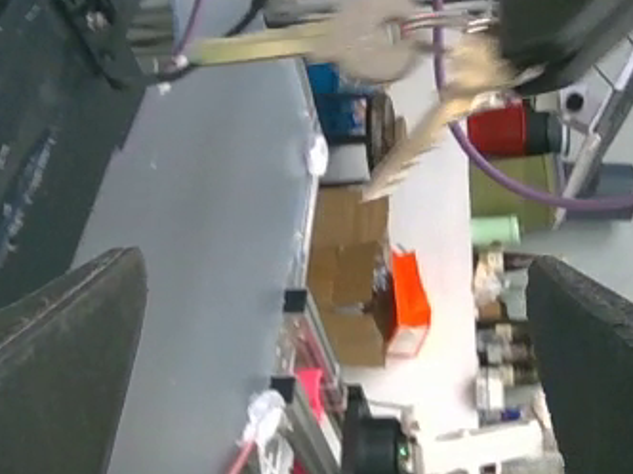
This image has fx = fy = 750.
Could you estimate how far the key @ <361, 37> is from the fingertips of the gripper? Tell me briefly. The gap between the jaw tips and the key @ <361, 37> is about 4.5 centimetres.
